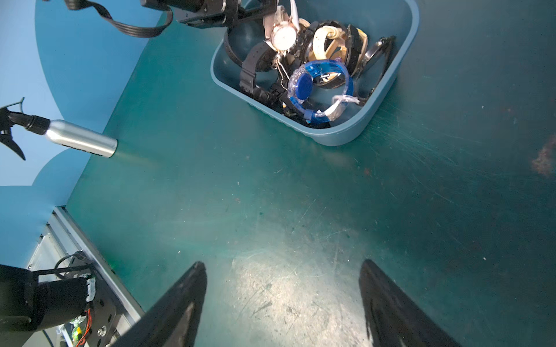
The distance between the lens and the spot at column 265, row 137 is 295 millimetres.
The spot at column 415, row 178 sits 201 millimetres from the camera.
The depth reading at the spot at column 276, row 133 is 289 millimetres.
